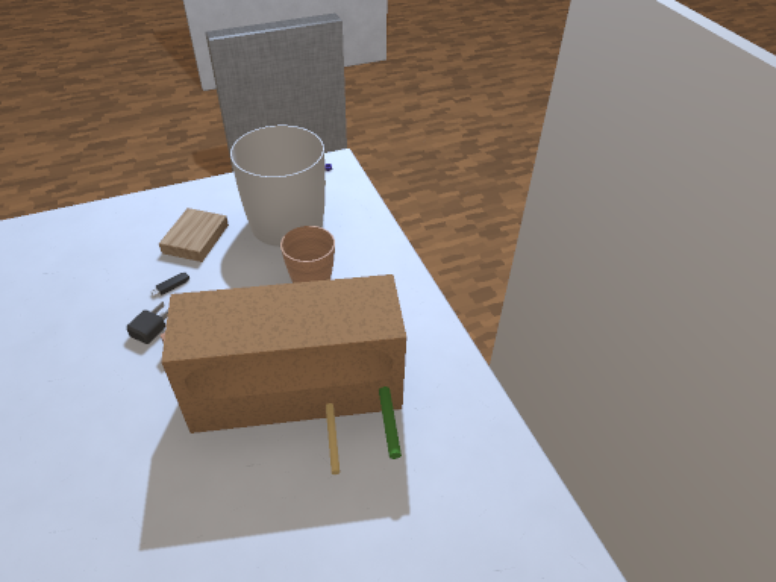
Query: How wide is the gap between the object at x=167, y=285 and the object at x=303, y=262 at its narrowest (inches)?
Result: around 4.2 in
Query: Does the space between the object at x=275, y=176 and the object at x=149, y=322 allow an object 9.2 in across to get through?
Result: no
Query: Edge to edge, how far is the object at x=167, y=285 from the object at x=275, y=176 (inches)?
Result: around 3.5 in
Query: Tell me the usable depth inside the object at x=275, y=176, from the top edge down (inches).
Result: around 3.7 in
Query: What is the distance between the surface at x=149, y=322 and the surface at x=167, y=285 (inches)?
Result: around 2.4 in
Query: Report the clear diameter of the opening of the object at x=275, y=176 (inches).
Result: around 3.8 in
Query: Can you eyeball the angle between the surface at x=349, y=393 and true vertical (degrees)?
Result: around 0 deg
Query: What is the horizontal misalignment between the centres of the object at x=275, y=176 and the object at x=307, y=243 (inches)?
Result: around 3.9 in
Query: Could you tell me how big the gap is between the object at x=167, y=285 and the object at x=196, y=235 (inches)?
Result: around 0.9 in
